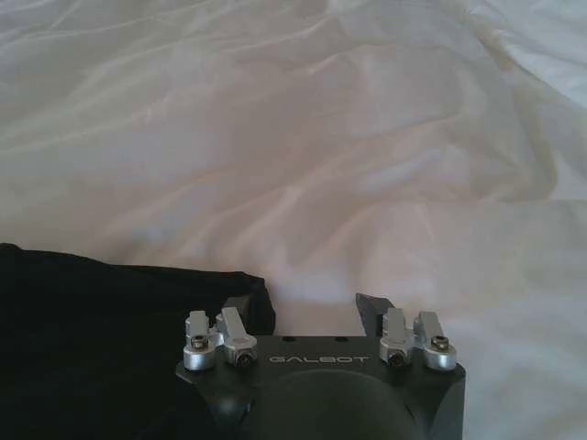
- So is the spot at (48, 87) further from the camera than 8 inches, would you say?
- Yes.
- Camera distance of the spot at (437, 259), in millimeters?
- The camera is 230 millimeters from the spot at (437, 259).
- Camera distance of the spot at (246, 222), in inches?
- The spot at (246, 222) sits about 9.6 inches away.
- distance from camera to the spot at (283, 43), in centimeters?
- Roughly 44.2 centimeters.
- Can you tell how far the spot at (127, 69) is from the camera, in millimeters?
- 362 millimeters or so.
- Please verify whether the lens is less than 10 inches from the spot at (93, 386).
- Yes.
